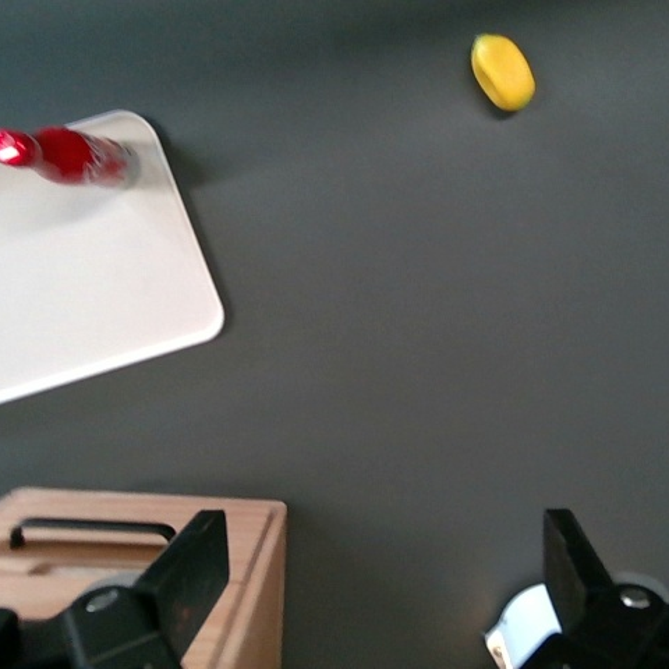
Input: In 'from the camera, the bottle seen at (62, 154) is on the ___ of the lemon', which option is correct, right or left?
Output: left
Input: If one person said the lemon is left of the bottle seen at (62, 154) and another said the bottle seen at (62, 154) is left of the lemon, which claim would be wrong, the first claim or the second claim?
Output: the first claim
